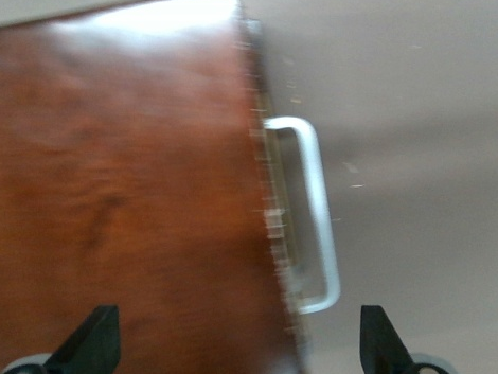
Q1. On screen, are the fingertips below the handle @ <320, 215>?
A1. Yes.

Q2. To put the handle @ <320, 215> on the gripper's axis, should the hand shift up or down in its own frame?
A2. Down.

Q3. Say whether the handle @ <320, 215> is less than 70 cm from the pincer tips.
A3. Yes.

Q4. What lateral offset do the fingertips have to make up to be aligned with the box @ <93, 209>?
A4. Left by 0.101 m.

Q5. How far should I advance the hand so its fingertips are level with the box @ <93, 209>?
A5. About 0.103 m.

